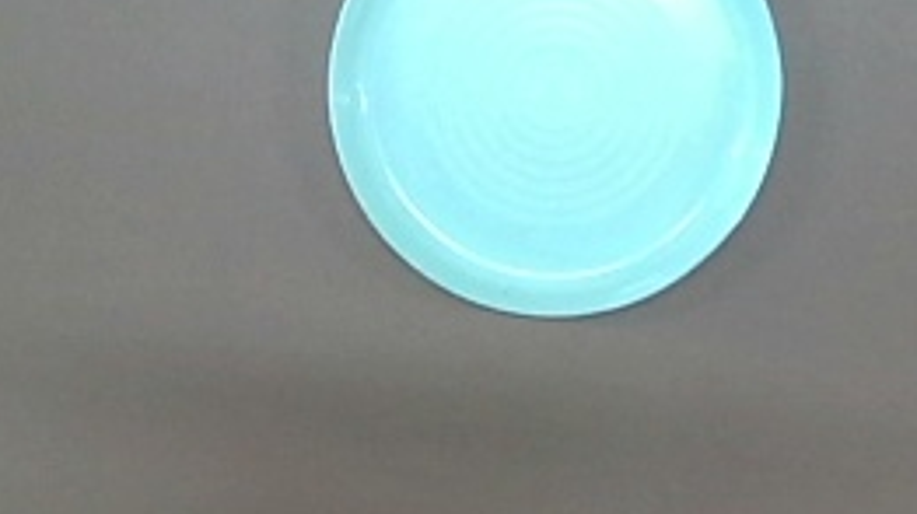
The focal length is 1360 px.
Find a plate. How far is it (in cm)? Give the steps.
Location: (554, 47)
Edges: (330, 87), (778, 87)
Span in pixels = 778 - 330 = 448 px
True span ≈ 18.5 cm
Distance = focal length * true span / span in pixels = 1360 * 18.5 / 448 = 56.2 cm
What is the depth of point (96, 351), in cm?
59.4
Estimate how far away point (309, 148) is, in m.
0.572
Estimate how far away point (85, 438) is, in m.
0.602
